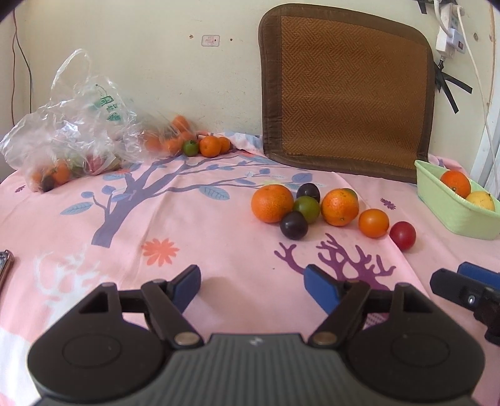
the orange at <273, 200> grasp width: 4.1 cm.
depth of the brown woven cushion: 37.1 cm.
